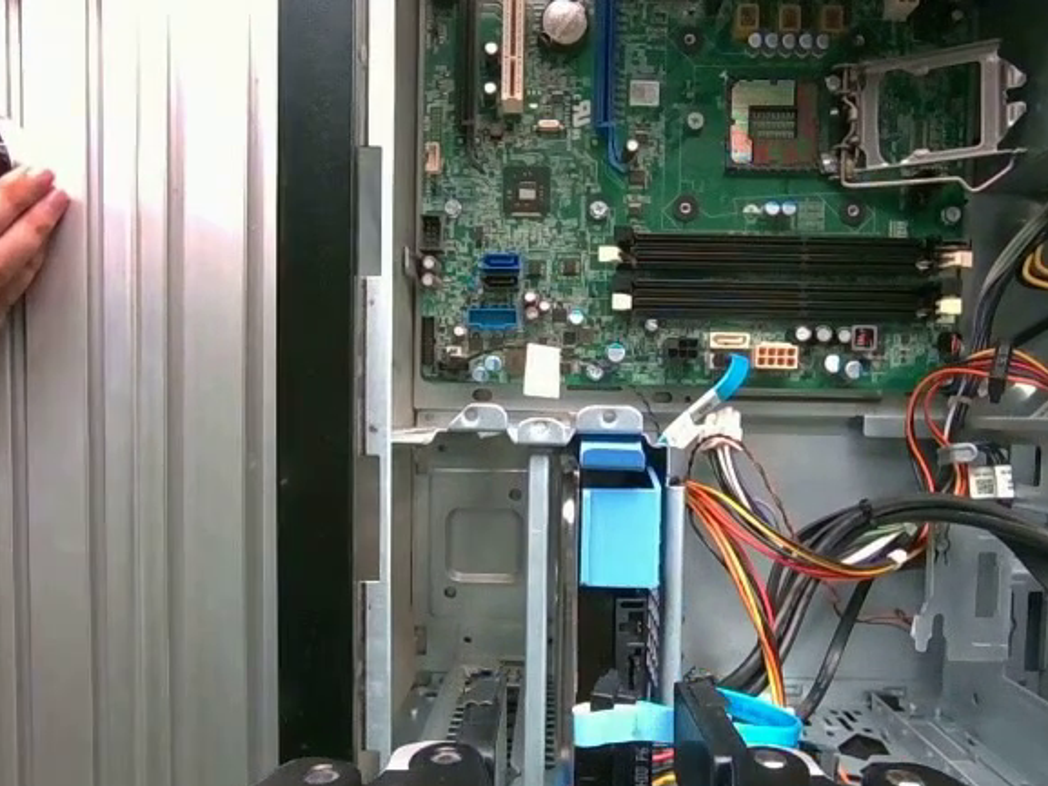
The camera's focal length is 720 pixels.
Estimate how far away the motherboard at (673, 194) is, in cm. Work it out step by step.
Actual size: about 24.4 cm
Edge pixels: (422, 193), (964, 197)
Apparent size = sqrt((964 - 422)^2 + (197 - 193)^2) = 542 px
Distance from the camera = focal length * actual size / apparent size = 720 * 24.4 / 542 = 32.4 cm
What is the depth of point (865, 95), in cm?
31.4
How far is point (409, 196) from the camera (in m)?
0.32
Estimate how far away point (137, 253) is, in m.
0.35
